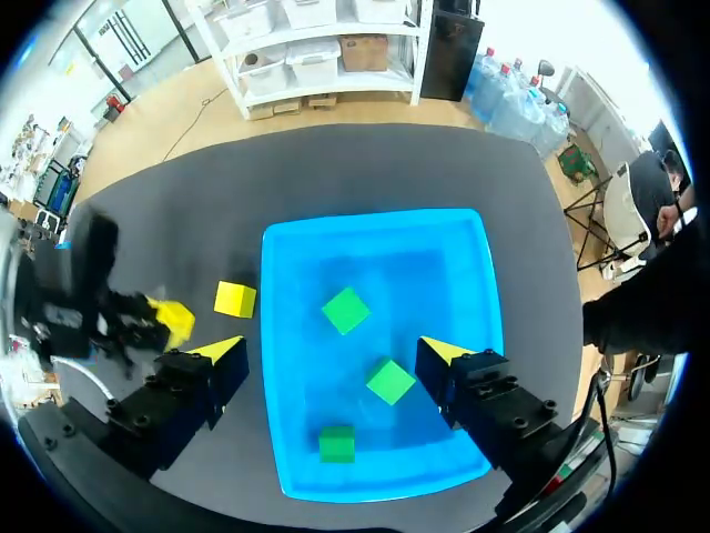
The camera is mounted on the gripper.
Suppose the image is rotated so its left edge becomes the top edge. Would the yellow cube @ (235,299) be above or below the green cube @ (346,310)? Answer in JSON.
=> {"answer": "above"}
Is it untrue that the green cube @ (346,310) is not left of the yellow cube @ (235,299)? Answer in JSON.
=> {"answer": "no"}
